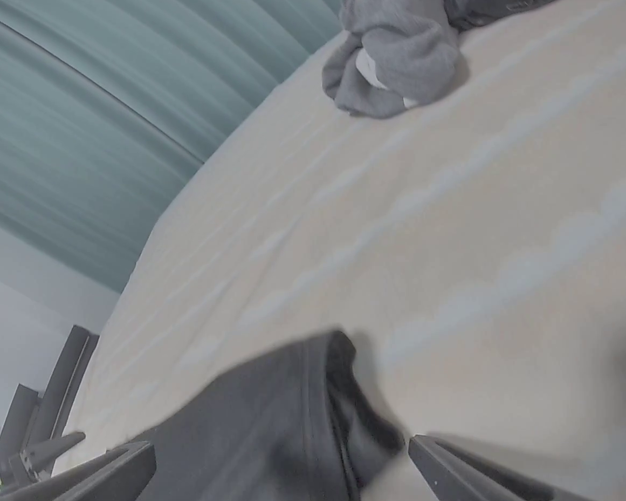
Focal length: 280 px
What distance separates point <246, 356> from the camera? 18.4cm
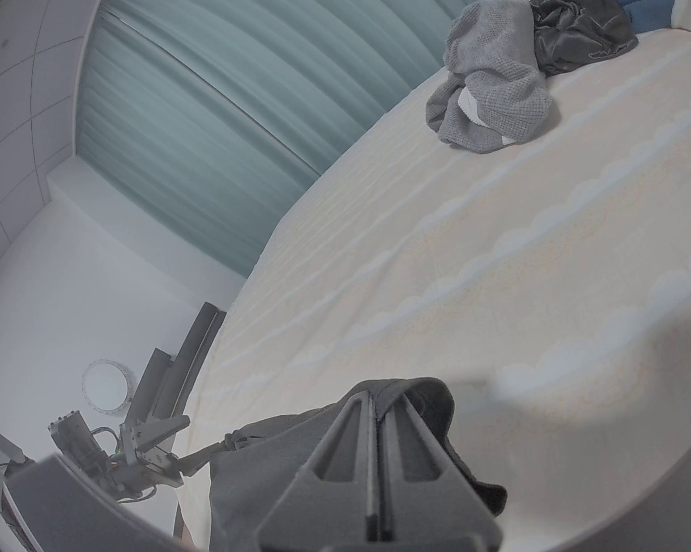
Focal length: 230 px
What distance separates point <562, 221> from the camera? 9.8cm
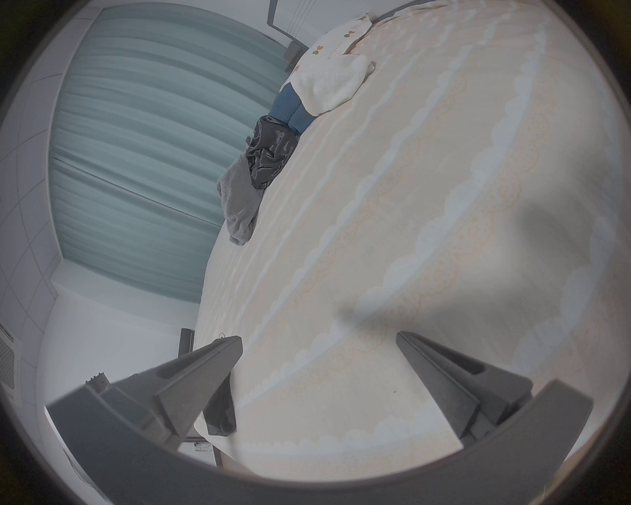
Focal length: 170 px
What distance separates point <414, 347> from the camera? 6.6cm
